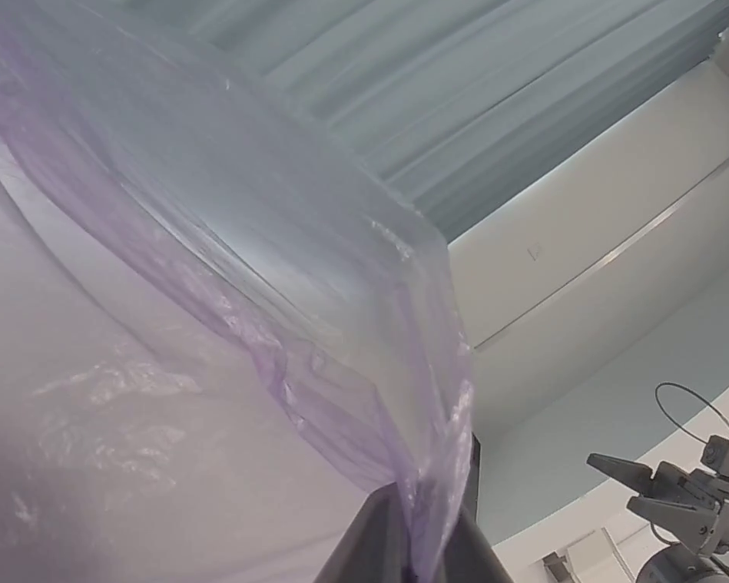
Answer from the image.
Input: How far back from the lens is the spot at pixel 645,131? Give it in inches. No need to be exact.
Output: 70 in.
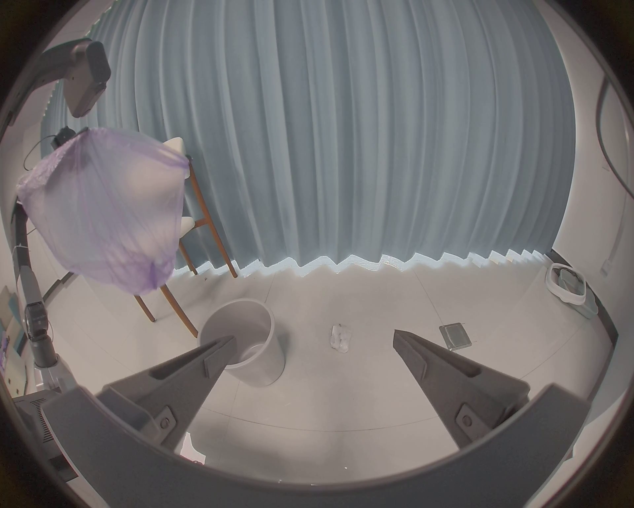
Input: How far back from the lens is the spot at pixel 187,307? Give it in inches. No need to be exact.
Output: 32 in.
